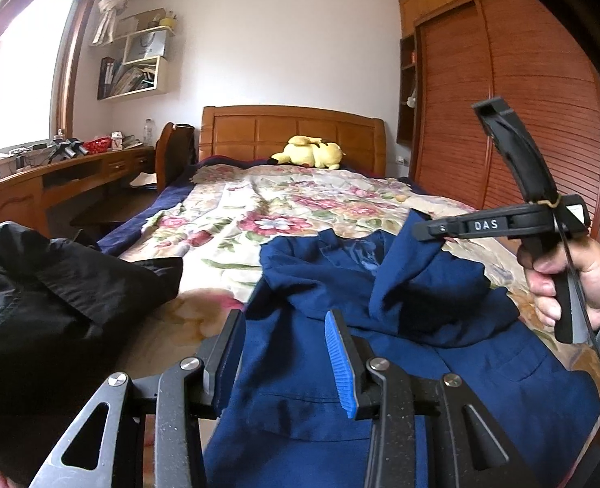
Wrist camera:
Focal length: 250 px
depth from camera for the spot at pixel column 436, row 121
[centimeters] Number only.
134.9
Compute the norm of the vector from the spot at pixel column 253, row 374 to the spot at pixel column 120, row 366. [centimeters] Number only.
15.9
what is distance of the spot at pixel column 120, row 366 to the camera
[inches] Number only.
8.1
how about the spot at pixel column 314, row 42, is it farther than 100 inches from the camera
no
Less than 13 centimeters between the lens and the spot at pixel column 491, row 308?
no
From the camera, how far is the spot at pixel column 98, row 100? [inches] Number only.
47.1
